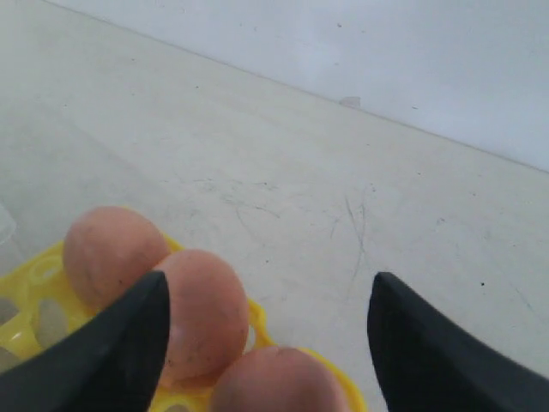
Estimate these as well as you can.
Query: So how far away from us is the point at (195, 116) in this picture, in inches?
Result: Estimated at 14.8 inches.
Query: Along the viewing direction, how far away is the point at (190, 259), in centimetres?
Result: The camera is 15.5 centimetres from the point at (190, 259).
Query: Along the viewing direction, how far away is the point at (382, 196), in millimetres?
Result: It's roughly 271 millimetres from the lens.
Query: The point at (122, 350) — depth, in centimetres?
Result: About 8.4 centimetres.
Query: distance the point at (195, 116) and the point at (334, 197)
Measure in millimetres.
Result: They're about 163 millimetres apart.
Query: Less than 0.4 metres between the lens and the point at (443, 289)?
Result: Yep.
